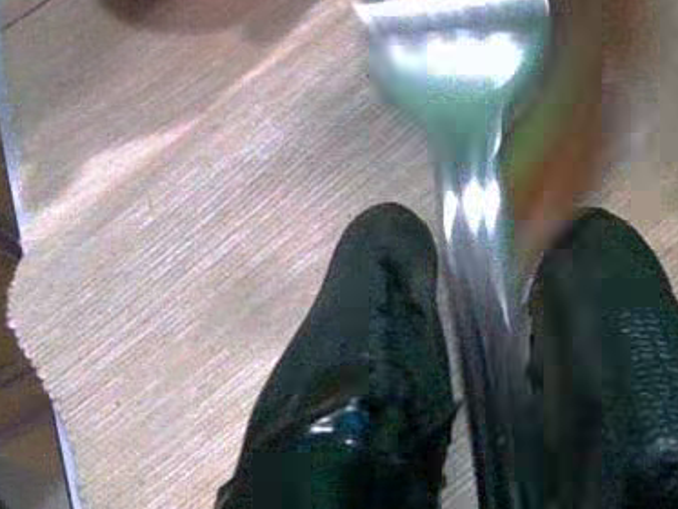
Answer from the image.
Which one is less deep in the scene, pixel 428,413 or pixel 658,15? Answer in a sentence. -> Comparing pixel 428,413 with pixel 658,15, the nearer to the camera is pixel 428,413.
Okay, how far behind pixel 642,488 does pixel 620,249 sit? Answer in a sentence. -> The depth of pixel 620,249 exceeds that of pixel 642,488 by 2.4 cm.
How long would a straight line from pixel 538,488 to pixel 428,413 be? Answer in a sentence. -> A straight line from pixel 538,488 to pixel 428,413 would be 1.6 cm long.
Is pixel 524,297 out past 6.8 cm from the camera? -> Yes
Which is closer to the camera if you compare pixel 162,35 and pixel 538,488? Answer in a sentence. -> Between pixel 162,35 and pixel 538,488, the one more in the foreground is pixel 538,488.
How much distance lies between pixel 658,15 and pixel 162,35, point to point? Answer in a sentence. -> The segment joining pixel 658,15 and pixel 162,35 has a length of 14.9 cm.
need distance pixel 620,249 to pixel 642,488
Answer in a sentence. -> The real-world distance between pixel 620,249 and pixel 642,488 is approximately 3.2 cm.
